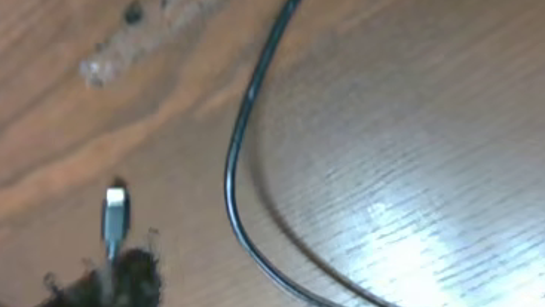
The depth of the point at (483,82) is 18 cm.
The depth of the point at (9,289) is 31 cm.
The depth of the point at (311,239) is 23 cm.
The depth of the point at (377,172) is 21 cm.
The depth of the point at (138,298) is 10 cm.
The depth of the point at (178,97) is 23 cm.
The depth of the point at (400,160) is 20 cm.
A string stretched from the point at (483,82) to the point at (9,289) would measure 29 cm.
